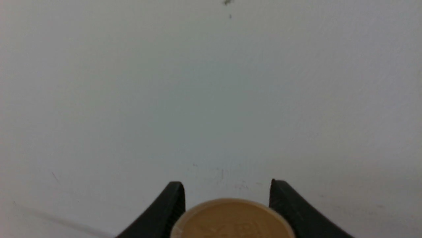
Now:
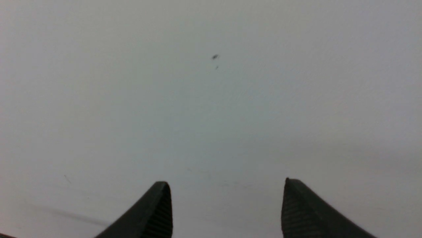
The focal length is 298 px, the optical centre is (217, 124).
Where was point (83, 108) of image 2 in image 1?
[75, 87]
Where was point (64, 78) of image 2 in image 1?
[54, 47]
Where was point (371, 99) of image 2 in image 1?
out of view
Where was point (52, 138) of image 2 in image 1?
[44, 128]
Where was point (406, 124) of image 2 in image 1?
out of view
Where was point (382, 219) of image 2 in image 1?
out of view
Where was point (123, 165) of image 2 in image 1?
[122, 164]
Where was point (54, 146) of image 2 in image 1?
[46, 140]
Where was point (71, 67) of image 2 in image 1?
[61, 31]
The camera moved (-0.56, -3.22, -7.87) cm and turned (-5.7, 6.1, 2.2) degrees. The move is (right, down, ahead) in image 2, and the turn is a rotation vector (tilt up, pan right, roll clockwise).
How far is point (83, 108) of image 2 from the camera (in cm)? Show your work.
Same point in image 1: (75, 87)
Lens distortion: small
Corrected for the turn = (75, 87) rotated by (5.7, -6.1, -2.2) degrees = (29, 60)
Parallax in x = 29 − 83 = -54 px
Pixels from centre = 29 − 217 = -188 px
Depth = (focal length × move right − pixels from centre × move ahead) ÷ parallax = (298 × (-0.56) − (-188) × (-7.87)) ÷ (-54) = (-166.88 − 1479.56) ÷ (-54) = -1646.44 ÷ (-54) = 30.5 cm
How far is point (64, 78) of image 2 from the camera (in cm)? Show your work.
Same point in image 1: (54, 47)
Lens distortion: small
Corrected for the turn = (54, 47) rotated by (5.7, -6.1, -2.2) degrees = (0, 15)
Parallax in x = 0 − 64 = -64 px
Pixels from centre = 0 − 217 = -217 px
Depth = (focal length × move right − pixels from centre × move ahead) ÷ parallax = (298 × (-0.56) − (-217) × (-7.87)) ÷ (-64) = (-166.88 − 1707.79) ÷ (-64) = -1874.67 ÷ (-64) = 29.3 cm
